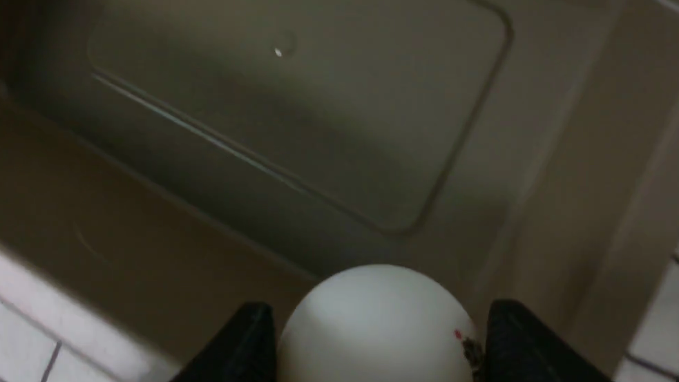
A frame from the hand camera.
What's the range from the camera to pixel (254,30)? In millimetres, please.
271
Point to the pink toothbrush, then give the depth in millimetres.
Pink toothbrush not found.
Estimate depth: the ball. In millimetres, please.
103
